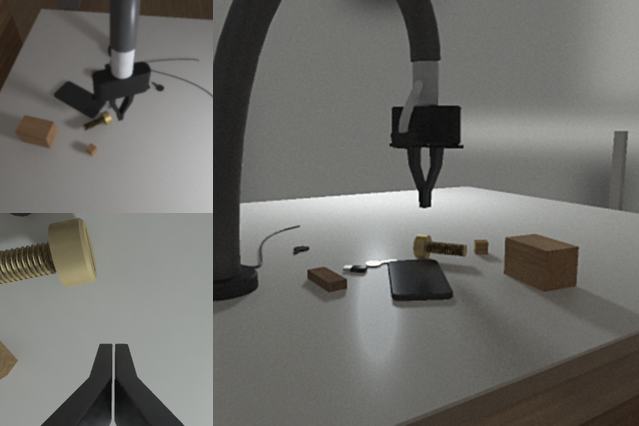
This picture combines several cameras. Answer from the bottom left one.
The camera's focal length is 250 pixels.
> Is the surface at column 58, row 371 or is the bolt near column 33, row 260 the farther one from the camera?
The surface at column 58, row 371 is the farther one.
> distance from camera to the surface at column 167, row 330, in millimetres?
Maybe 188 mm.
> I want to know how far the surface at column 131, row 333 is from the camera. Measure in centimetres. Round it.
Close to 19 cm.
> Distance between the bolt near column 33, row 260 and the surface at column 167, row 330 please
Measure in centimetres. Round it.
They're about 11 cm apart.
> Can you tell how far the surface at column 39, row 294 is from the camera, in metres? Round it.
Approximately 0.18 m.
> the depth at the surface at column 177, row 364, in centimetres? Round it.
20 cm, roughly.
